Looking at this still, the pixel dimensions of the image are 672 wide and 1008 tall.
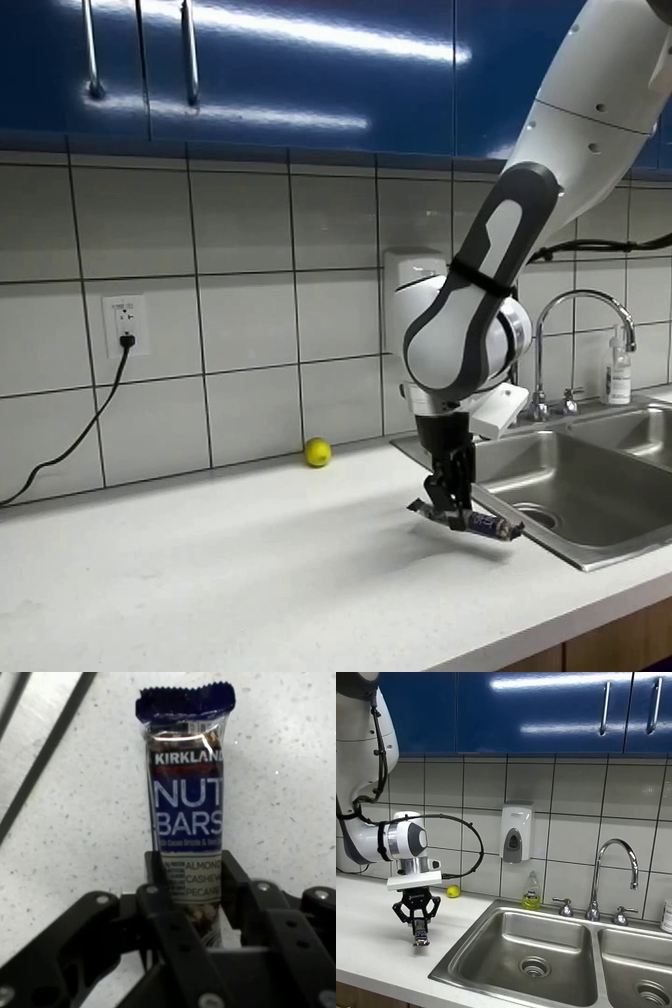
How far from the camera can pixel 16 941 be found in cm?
22.0

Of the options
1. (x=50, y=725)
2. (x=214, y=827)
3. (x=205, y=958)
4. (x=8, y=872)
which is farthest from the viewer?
(x=8, y=872)

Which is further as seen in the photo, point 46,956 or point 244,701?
point 244,701

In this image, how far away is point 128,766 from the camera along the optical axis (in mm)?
196

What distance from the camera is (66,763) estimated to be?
195 mm

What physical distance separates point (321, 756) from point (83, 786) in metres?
0.134

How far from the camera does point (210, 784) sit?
0.476 feet

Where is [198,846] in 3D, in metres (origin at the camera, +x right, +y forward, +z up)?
(0.013, 0.151, -0.003)

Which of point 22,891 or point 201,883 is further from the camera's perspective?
point 22,891

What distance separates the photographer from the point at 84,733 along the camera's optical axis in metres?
0.192

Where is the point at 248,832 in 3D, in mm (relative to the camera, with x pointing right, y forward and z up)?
(46, 206, 5)

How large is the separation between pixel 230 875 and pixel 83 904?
0.064 meters

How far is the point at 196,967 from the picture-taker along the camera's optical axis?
82 mm

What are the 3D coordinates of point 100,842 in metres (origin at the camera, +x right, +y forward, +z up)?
(-0.042, 0.206, -0.002)

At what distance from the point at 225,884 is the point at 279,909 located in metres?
0.041

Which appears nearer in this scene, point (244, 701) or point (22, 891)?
point (244, 701)

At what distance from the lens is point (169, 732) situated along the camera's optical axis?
0.141m

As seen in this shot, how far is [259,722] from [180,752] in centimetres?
7.4

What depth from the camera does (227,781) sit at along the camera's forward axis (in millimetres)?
200

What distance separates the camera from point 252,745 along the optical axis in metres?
0.196

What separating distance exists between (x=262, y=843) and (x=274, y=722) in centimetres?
6.8

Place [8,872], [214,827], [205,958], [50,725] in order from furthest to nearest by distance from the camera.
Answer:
1. [8,872]
2. [50,725]
3. [214,827]
4. [205,958]

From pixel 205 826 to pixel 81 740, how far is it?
9.5 centimetres
